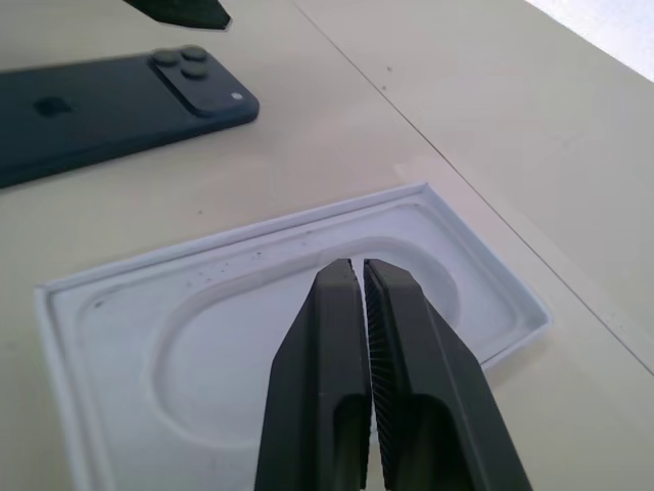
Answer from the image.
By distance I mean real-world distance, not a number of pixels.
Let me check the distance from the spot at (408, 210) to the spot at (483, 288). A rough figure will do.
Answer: 6 cm
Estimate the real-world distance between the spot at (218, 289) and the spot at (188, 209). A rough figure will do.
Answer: 5 cm
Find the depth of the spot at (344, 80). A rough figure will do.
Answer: 31 cm
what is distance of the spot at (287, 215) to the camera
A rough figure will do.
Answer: 19 cm
